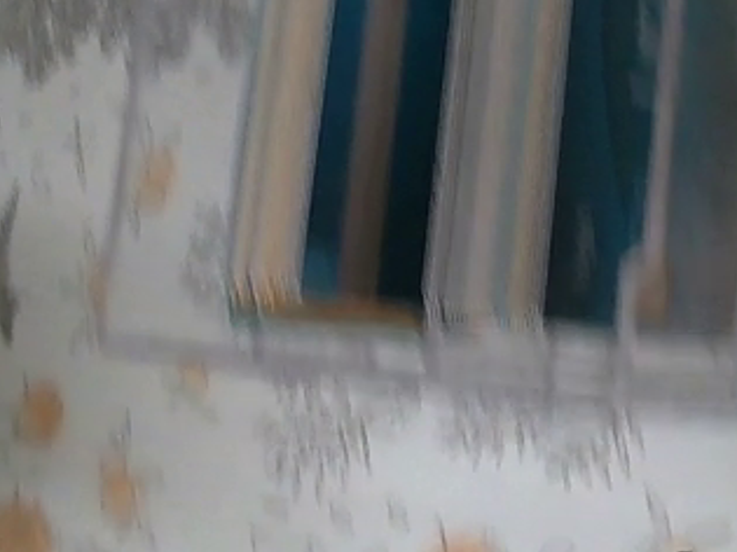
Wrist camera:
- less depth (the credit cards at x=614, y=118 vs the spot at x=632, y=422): the credit cards at x=614, y=118
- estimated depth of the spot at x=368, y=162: 16.2 centimeters
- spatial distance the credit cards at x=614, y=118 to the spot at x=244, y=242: 6.7 centimeters
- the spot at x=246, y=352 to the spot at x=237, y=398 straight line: 1.2 centimeters
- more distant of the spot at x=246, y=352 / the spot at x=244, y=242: the spot at x=246, y=352
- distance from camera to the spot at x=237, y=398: 24.3 centimeters
